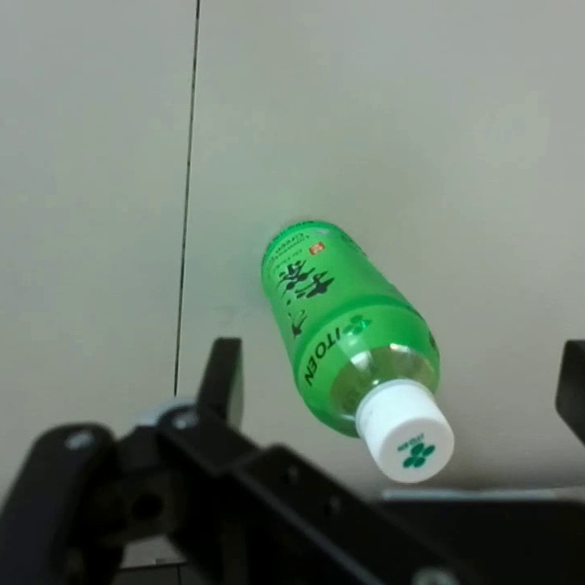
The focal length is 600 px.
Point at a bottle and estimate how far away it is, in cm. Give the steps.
Location: (353, 330)
Edge pixels: (303, 399), (411, 306)
Size in pixels = √((411 - 303)² + (399 - 306)²) = 143 px
True size ≈ 6.4 cm
Depth = focal length × true size / size in pixels = 600 × 6.4 / 143 = 26.9 cm
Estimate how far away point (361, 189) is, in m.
0.40
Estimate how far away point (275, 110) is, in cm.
36.9
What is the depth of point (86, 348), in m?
0.41
